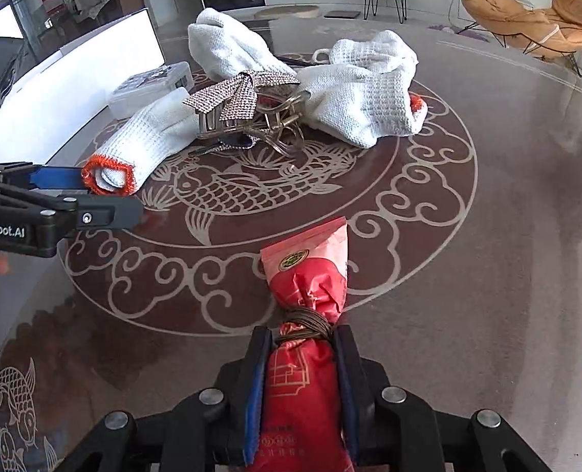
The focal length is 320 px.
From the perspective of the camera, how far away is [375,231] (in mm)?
158

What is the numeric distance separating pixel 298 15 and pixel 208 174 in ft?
8.474

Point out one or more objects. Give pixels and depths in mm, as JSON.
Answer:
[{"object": "red packet", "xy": [302, 396], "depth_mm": 82}]

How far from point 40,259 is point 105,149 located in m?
0.104

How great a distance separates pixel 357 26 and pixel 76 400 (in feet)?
1.744

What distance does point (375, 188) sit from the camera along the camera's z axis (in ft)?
0.581

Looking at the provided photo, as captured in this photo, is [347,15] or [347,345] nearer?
[347,345]

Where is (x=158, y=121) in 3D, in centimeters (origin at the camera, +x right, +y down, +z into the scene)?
(-9.5, -8.3, 20.2)

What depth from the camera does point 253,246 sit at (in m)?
0.164

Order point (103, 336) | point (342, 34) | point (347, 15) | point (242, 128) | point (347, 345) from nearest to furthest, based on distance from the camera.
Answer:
point (347, 345) → point (103, 336) → point (242, 128) → point (342, 34) → point (347, 15)

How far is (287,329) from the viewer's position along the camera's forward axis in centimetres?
10.6

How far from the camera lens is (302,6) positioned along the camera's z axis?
2.294 meters

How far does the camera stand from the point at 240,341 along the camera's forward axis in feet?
0.436

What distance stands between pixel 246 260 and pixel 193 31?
0.172 meters

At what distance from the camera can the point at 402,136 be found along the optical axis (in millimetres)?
184

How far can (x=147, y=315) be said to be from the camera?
0.484 ft

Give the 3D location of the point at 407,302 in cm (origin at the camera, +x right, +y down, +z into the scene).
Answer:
(5.2, 3.0, 13.2)

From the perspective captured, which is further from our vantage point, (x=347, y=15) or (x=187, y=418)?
(x=347, y=15)
